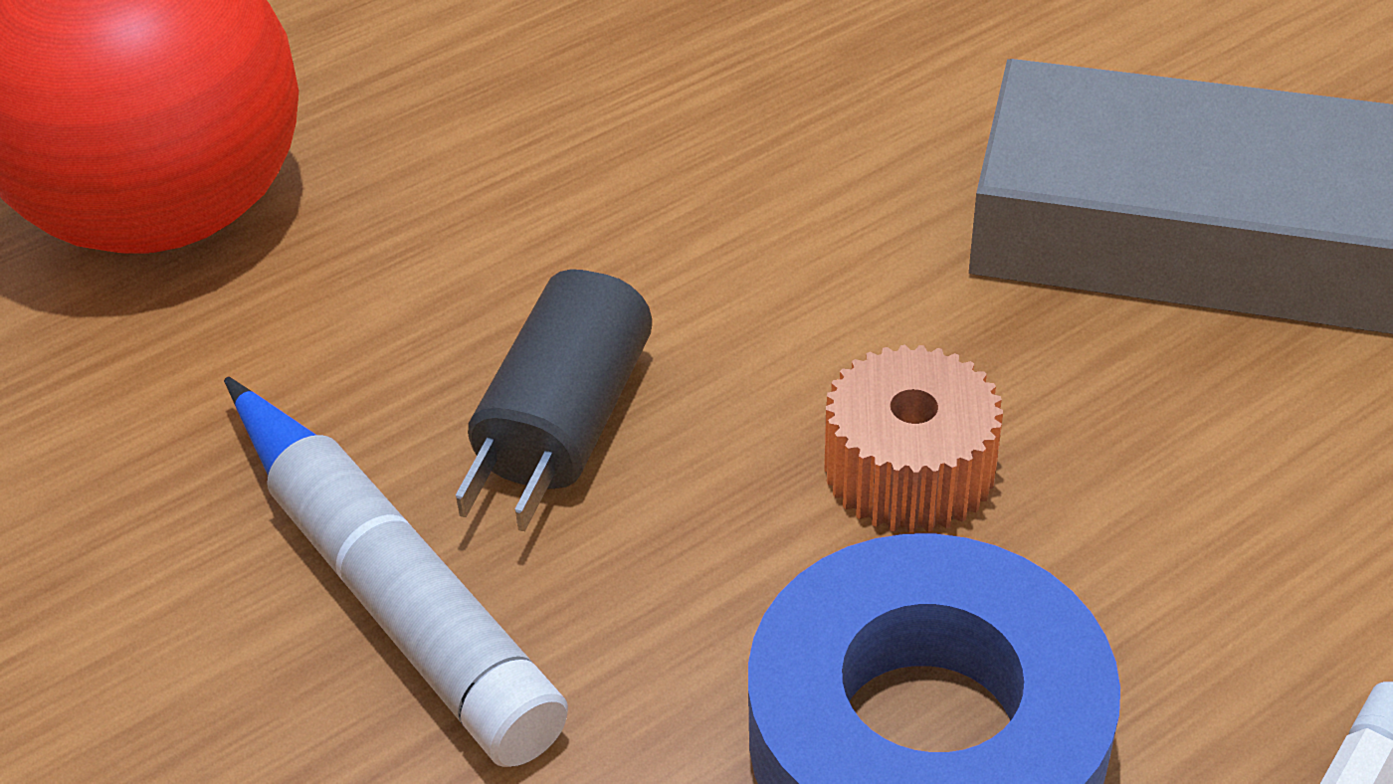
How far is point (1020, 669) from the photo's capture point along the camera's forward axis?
1.100 feet

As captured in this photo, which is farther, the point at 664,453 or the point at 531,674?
the point at 664,453

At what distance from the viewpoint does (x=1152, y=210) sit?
1.339 feet

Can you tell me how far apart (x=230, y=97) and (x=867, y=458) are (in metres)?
0.161

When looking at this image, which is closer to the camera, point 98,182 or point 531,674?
point 531,674

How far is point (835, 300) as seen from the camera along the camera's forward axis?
42.9 centimetres

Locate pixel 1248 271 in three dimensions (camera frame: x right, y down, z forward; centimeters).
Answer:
(12.0, -2.6, 41.2)

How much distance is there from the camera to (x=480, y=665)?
0.341 meters

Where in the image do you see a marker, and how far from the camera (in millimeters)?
(406, 587), 354 millimeters

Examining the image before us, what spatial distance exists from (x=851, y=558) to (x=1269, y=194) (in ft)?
0.440

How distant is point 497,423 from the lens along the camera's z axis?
380mm

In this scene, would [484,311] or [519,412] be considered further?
[484,311]

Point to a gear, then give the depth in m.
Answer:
[911,438], 0.374 m

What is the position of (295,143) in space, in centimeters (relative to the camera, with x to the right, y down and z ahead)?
(-10.1, -6.3, 47.6)

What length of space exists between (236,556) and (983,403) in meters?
0.154

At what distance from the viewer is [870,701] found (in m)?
0.353

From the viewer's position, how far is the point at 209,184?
41.6 cm

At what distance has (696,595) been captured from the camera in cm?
37.1

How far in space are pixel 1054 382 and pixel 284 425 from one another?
164 mm
